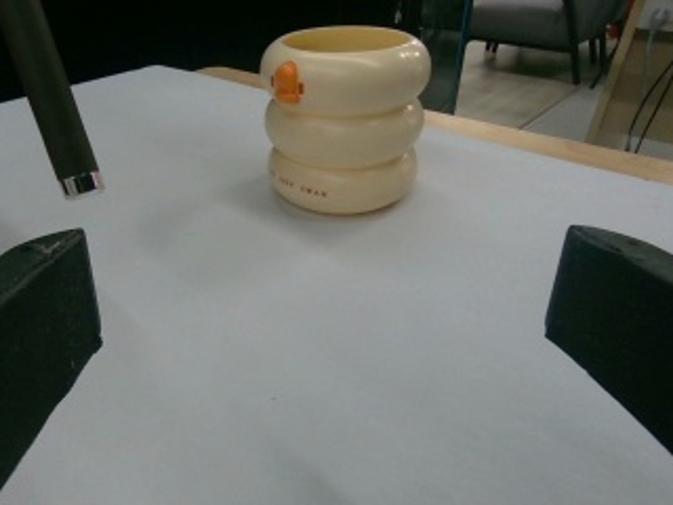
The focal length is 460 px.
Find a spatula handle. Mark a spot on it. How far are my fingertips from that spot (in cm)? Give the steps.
Where the fingertips would meet: pixel (325, 278), depth: about 11.2 cm
Spatula handle: pixel (45, 95), depth: about 19.0 cm
Ahead = object depth - fingertip depth = 19.0 - 11.2 = 7.8 cm
Right of the fingertips: about -11.1 cm
Down from the fingertips: about -7.2 cm
Distance = sqrt(ahead^2 + right^2 + down^2) = sqrt(7.8^2 + (-11.1)^2 + (-7.2)^2) = 15.4 cm
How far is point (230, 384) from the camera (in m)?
0.192
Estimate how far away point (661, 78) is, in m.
1.159
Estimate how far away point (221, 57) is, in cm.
95.8
